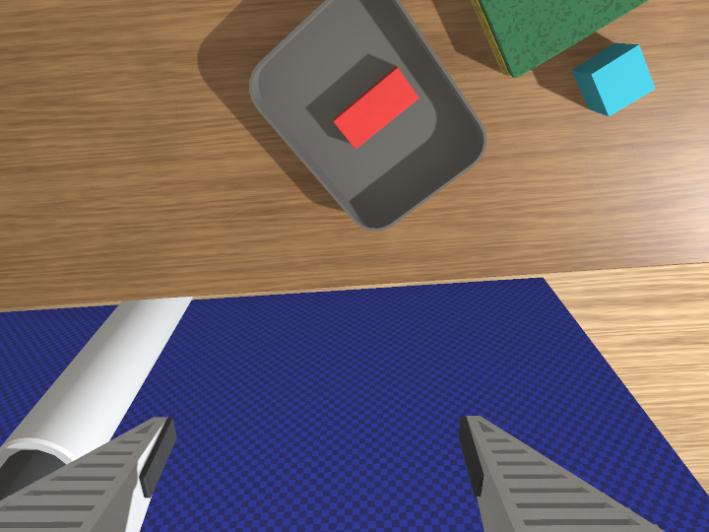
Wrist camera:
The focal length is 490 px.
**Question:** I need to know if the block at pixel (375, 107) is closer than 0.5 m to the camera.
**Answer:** yes

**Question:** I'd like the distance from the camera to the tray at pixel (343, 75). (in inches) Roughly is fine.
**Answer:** 14 in

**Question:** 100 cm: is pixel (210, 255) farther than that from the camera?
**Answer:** no

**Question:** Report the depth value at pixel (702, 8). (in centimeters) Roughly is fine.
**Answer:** 34 cm

